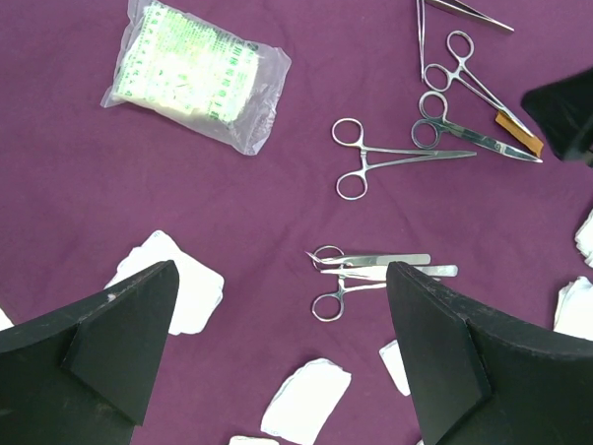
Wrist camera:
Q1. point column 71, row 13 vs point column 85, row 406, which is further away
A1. Point column 71, row 13.

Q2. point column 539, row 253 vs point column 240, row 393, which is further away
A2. Point column 539, row 253.

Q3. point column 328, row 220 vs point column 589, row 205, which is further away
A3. Point column 589, row 205.

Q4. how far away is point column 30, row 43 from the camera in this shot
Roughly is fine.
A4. 28 centimeters.

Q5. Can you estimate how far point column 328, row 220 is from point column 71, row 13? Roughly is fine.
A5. 25 centimeters.

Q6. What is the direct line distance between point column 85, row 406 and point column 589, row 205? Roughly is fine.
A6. 46 centimeters.

